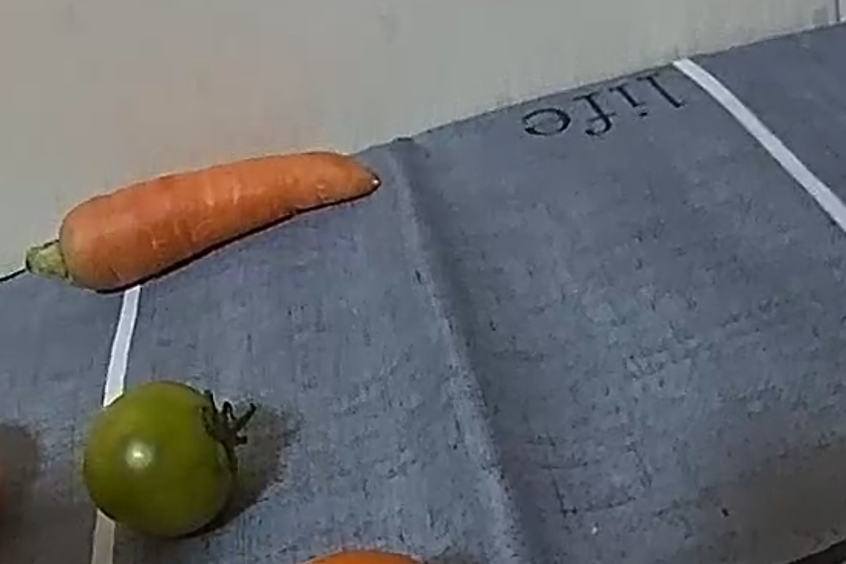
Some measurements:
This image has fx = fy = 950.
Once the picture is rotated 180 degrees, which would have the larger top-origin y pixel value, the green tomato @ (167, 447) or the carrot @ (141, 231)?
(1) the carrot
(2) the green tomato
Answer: 1
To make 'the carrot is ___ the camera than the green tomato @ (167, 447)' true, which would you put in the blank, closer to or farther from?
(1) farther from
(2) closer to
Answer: 1
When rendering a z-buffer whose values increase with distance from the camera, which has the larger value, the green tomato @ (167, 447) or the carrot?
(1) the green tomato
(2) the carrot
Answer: 2
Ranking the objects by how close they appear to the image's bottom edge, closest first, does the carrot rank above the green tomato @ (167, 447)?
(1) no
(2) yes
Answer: 1
